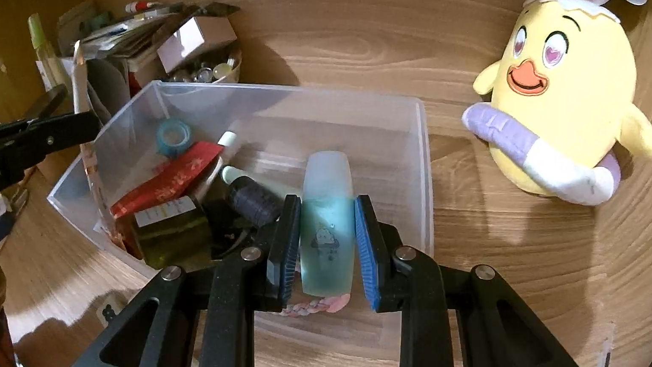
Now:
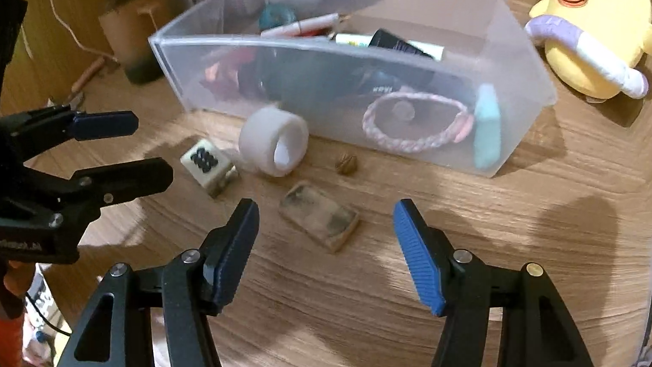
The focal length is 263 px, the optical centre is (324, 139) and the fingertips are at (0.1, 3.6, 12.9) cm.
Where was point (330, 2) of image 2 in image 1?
[233, 104]
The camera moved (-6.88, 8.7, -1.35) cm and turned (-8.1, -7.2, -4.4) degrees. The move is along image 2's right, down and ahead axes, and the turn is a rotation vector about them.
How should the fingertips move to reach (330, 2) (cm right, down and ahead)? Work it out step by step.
In image 1: (233, 104)
Lens distortion: too large to triangulate
Estimated depth ≈ 25.4 cm
Right of the camera ≈ 0.6 cm
Down from the camera ≈ -14.6 cm
Offset = (right, down, depth) − fingertips = (0.6, -14.6, 25.4) − (0.1, 3.6, 12.9) = (0.5, -18.2, 12.5) cm
Between the fingers? no
